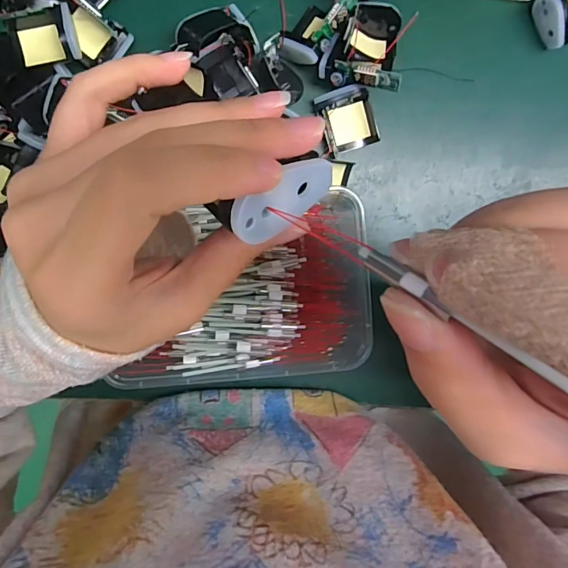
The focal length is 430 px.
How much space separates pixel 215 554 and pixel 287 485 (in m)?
0.055

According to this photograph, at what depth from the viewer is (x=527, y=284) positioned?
8.1cm

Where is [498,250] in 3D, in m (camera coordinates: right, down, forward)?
(0.044, -0.008, 0.093)

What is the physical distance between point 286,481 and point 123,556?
9.3 centimetres

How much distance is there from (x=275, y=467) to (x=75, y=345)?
0.535ft

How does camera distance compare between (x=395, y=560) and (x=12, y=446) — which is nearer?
(x=395, y=560)

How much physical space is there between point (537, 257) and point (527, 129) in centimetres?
28.6

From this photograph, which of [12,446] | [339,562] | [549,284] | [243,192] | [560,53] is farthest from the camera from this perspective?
[560,53]

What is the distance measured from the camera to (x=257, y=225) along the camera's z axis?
12.3 centimetres

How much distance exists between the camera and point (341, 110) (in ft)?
0.962

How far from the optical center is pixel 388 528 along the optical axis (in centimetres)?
24.2

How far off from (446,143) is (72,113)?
0.267 metres

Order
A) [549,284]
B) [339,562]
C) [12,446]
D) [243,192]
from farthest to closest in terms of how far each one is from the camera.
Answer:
1. [12,446]
2. [339,562]
3. [243,192]
4. [549,284]

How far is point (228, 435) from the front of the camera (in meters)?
0.286

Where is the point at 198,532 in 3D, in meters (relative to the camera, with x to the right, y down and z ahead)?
(-0.045, 0.121, 0.229)

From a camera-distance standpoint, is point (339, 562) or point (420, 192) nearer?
point (339, 562)

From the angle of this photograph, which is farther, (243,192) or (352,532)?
(352,532)

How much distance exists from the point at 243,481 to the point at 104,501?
0.256 feet

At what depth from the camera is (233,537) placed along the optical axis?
0.745ft

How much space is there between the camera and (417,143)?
308 mm

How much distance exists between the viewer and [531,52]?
0.997 ft

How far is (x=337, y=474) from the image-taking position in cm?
26.5

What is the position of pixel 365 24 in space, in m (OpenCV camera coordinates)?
(0.054, -0.178, 0.276)
